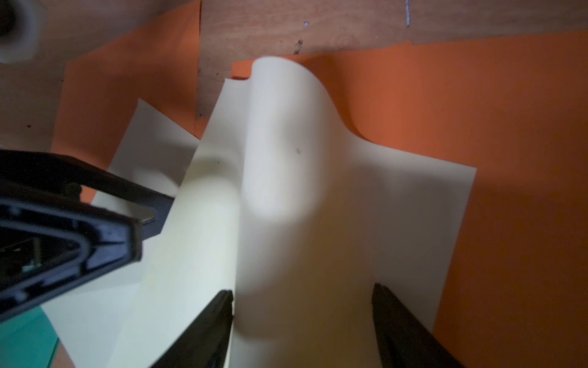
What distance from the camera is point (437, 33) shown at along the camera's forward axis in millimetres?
106

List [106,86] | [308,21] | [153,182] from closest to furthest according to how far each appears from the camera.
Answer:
1. [308,21]
2. [153,182]
3. [106,86]

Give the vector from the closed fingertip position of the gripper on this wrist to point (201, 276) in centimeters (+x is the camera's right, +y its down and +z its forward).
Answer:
(-6.1, 0.4, 3.4)

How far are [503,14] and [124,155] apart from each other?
26.0 cm

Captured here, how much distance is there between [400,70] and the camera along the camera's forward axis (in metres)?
0.109

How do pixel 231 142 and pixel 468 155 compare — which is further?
pixel 231 142

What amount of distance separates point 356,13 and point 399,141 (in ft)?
0.257

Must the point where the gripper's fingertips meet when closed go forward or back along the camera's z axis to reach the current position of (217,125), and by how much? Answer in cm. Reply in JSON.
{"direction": "forward", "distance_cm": 4.8}

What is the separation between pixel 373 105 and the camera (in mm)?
111

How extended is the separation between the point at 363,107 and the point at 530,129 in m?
0.070

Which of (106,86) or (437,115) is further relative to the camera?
(106,86)

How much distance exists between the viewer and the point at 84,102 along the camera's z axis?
20.6 centimetres

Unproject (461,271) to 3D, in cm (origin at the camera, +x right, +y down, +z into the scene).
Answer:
(7.1, 3.6, 8.8)

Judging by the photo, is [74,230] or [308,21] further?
[308,21]

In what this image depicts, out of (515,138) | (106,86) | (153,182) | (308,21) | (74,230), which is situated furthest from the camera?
(106,86)

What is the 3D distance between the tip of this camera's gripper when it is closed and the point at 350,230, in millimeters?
39

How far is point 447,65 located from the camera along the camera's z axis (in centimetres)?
10.2

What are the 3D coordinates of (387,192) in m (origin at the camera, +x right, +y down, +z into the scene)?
(0.044, 0.005, 0.101)

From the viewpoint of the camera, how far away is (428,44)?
0.348 feet

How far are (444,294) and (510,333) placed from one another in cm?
2.4

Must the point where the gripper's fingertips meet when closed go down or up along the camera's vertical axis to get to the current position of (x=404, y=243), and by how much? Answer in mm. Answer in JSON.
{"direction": "up", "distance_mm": 24}

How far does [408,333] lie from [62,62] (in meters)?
0.386

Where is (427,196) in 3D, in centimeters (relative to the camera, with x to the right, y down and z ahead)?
(6.1, 0.6, 9.6)

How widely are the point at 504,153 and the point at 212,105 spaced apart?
0.168 m

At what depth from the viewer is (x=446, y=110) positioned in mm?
99

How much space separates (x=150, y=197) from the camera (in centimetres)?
12.8

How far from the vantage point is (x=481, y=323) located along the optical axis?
84mm
